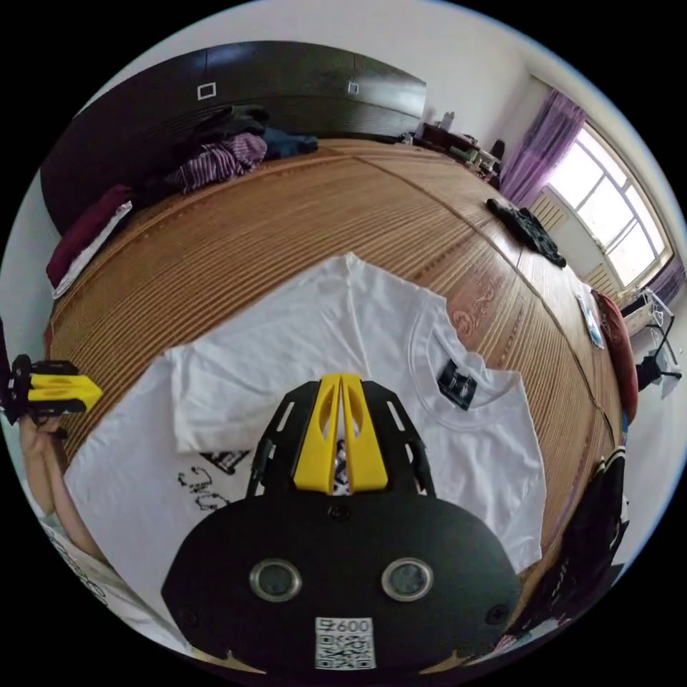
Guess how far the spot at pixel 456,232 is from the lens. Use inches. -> 16.6
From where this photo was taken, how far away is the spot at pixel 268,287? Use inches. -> 11.3
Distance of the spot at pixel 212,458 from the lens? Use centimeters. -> 19.1
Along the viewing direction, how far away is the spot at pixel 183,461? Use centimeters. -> 18.2
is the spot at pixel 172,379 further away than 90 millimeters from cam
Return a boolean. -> True
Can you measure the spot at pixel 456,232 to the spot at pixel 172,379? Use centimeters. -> 66.1
